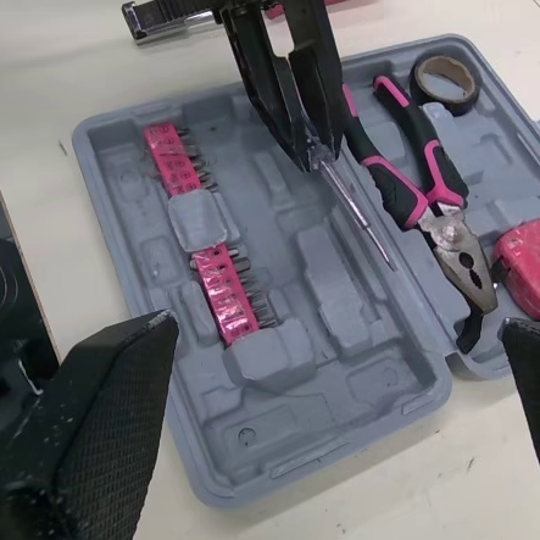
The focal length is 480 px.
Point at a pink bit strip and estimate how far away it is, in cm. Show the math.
Location: (227, 293)
Endpoints: (209, 299), (242, 286)
Size in the image = sqrt((242 - 209)**2 + (299 - 286)**2) = 35 px
Physical size ~ 1.6 cm
Depth = focal length * physical size / size in the image = 480 * 1.6 / 35 = 21.9 cm
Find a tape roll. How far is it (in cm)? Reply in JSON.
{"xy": [444, 79], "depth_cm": 29.4}
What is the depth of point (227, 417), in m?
0.203
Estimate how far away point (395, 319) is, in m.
0.224
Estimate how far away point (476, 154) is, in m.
0.271
